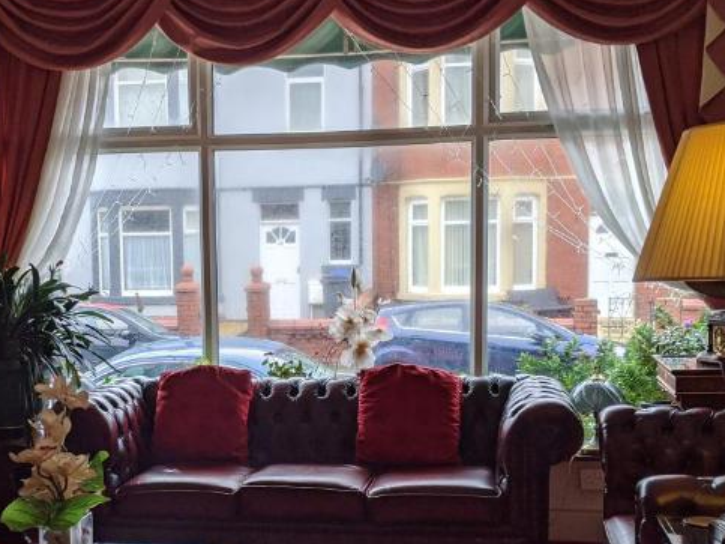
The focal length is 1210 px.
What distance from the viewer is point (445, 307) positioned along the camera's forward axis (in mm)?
5894

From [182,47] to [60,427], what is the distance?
3.22 meters

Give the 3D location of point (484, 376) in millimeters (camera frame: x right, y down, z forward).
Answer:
(572, 496, 5749)

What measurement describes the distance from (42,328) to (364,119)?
6.08 feet

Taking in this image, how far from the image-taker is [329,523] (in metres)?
4.83

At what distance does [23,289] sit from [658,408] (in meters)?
3.19

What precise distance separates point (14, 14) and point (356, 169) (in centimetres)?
182

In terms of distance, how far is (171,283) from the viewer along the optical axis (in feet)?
20.0

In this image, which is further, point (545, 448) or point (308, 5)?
point (308, 5)

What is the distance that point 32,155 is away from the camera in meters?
5.90

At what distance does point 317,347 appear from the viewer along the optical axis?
599cm

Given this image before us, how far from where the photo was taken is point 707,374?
4.72 meters

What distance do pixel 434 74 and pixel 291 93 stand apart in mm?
697

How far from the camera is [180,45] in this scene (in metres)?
5.77

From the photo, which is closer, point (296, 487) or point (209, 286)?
point (296, 487)

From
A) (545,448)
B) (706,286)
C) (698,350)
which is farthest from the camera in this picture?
(698,350)

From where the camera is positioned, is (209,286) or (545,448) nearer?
(545,448)

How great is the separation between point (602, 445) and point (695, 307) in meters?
1.55

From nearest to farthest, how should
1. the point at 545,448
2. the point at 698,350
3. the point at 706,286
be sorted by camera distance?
1. the point at 706,286
2. the point at 545,448
3. the point at 698,350

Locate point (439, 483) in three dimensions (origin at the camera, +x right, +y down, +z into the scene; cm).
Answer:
(31, 84, 481)

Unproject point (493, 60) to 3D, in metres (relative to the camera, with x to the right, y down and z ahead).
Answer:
(0.61, -0.98, 5.82)

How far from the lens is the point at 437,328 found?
5.90 meters

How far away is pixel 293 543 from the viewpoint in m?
4.84
